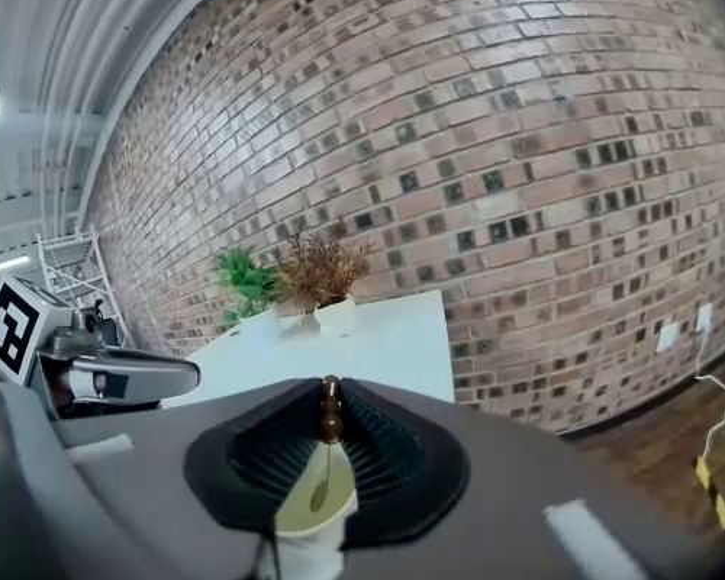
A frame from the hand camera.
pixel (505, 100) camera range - 36.8 centimetres.
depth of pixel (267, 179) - 59.5 centimetres.
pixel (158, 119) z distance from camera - 61.4 centimetres.
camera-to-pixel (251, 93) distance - 49.9 centimetres.
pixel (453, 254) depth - 53.6 centimetres.
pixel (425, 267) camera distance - 56.6 centimetres.
